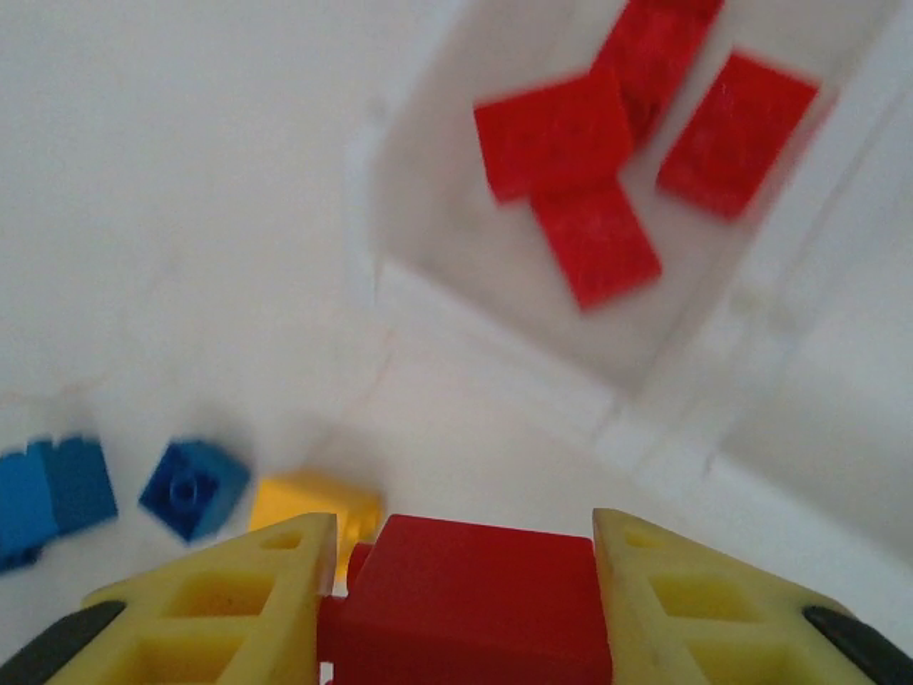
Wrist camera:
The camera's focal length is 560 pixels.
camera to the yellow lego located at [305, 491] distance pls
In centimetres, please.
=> 20.9 centimetres
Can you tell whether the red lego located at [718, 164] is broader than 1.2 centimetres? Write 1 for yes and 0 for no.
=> 1
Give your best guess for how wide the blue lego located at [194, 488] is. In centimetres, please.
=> 3.5 centimetres
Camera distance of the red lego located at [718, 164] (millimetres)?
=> 185 millimetres
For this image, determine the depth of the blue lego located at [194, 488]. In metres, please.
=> 0.229 metres
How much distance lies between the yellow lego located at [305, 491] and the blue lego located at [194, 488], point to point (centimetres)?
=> 5.5 centimetres
